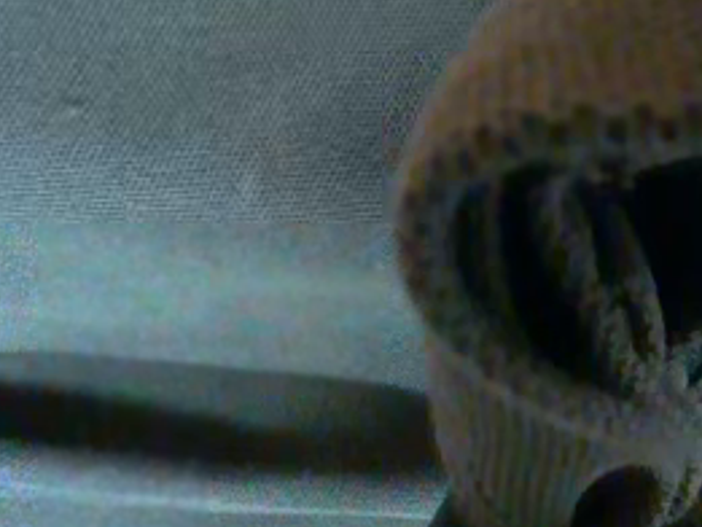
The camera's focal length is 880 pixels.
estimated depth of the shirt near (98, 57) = 135 mm
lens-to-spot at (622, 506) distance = 77 mm
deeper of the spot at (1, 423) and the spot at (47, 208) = The spot at (1, 423)
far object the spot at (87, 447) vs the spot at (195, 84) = The spot at (87, 447)
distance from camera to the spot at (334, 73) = 133 mm
